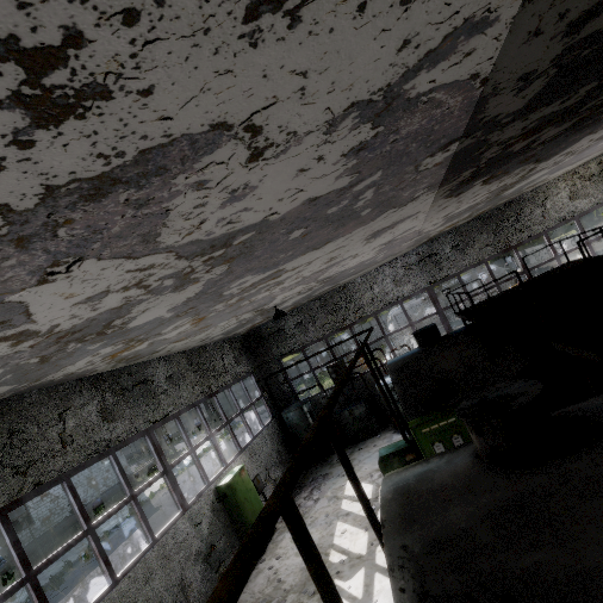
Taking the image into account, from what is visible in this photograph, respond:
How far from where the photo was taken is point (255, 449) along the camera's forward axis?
48.8ft

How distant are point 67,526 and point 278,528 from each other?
21967mm

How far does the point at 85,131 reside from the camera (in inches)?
82.3

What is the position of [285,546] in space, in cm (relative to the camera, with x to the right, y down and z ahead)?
(-47, 746, 1112)

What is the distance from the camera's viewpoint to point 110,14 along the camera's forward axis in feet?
5.22

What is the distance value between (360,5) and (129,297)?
164 inches

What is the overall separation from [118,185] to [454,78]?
9.47ft

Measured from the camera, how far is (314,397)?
60.6 ft

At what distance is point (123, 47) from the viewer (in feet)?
5.71

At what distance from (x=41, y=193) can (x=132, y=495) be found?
28.5 ft

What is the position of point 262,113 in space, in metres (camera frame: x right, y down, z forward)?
(-0.25, -1.23, 2.63)

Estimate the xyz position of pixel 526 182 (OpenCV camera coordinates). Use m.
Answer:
(7.70, -4.01, 13.00)

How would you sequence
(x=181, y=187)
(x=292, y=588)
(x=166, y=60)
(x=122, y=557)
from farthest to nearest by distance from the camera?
(x=122, y=557) → (x=292, y=588) → (x=181, y=187) → (x=166, y=60)

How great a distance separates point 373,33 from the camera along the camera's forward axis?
238 centimetres

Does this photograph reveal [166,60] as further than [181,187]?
No

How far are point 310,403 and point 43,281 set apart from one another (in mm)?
16156

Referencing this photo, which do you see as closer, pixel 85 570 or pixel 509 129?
pixel 509 129

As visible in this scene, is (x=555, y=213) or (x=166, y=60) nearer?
(x=166, y=60)

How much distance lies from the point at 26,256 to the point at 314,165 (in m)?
2.52

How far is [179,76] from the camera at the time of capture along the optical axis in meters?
2.03

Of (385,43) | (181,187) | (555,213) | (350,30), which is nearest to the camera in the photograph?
(350,30)

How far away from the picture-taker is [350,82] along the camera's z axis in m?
2.75

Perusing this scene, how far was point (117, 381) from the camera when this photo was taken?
33.4 ft
